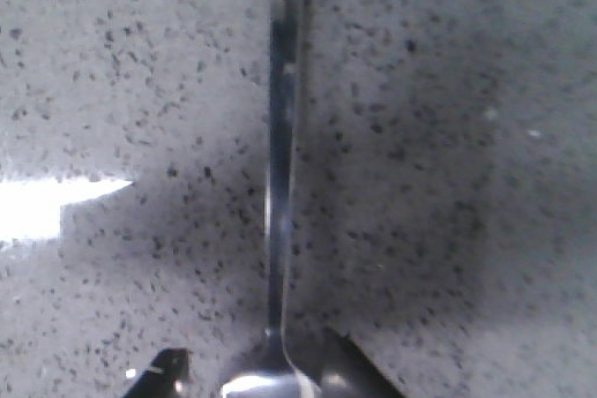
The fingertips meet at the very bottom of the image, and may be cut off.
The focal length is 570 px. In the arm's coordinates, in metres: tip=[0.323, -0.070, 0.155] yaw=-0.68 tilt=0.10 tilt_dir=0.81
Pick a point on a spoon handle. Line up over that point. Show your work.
Spoon handle: at (278, 160)
Going straight down, the gripper lands at: (259, 310)
Gap right in the picture: about 0.006 m
Gap up in the picture: about 0.042 m
Picture right, in the arm's axes = (cos(yaw), sin(yaw)) = (cos(-0.68), sin(-0.68)) = (0.778, -0.629)
Picture up, in the arm's axes = (-sin(yaw), cos(yaw)) = (0.629, 0.778)
Move = gap right * picture right + gap up * picture up = 0.006 * (0.778, -0.629) + 0.042 * (0.629, 0.778) = (0.031, 0.029) m
New position = tip + move = (0.323, -0.070) + (0.031, 0.029) = (0.354, -0.041) m
Length of the move = sqrt(0.031^2 + 0.029^2) = 0.042 m
Lined up before moving (within 0.02 m)? 0.042 >= 0.02, so no
